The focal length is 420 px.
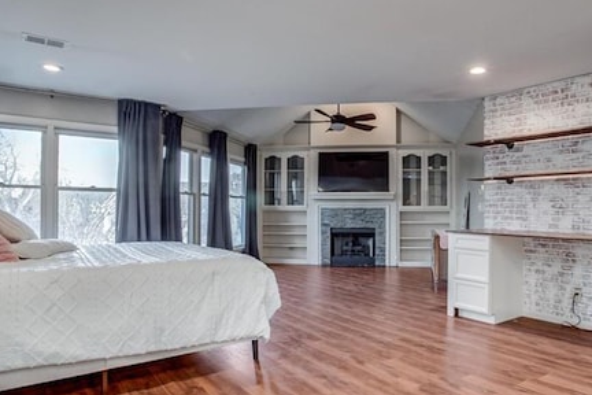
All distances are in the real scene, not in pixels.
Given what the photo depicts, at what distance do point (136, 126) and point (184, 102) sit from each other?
2.09 ft

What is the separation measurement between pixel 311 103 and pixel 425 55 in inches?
77.2

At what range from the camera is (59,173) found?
5168 mm

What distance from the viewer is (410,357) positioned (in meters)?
2.89

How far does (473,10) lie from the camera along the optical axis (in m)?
2.57

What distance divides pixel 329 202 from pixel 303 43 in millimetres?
5539

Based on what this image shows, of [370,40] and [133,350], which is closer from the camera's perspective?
[133,350]

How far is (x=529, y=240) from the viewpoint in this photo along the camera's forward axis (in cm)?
398

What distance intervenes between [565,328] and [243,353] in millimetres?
2860

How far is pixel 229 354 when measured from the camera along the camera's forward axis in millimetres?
3174

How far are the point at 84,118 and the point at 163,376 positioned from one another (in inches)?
138

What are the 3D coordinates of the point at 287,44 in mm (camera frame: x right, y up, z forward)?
(-45, 1128, 3291)

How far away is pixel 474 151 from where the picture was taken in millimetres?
7298

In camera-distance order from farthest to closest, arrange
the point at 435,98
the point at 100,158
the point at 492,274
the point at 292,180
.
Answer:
the point at 292,180 > the point at 100,158 > the point at 435,98 > the point at 492,274

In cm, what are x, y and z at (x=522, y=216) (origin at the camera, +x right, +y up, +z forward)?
(232, -18, 405)

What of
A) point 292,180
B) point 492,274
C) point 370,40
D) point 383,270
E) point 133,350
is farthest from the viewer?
point 292,180

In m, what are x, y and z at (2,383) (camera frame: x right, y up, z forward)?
(-1.47, -0.95, 2.28)

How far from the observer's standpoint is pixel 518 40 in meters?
2.96

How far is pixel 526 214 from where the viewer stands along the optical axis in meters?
4.01

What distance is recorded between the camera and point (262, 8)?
2741 millimetres

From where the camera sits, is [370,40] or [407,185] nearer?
[370,40]

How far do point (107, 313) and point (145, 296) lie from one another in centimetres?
21

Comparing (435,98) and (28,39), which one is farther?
(435,98)
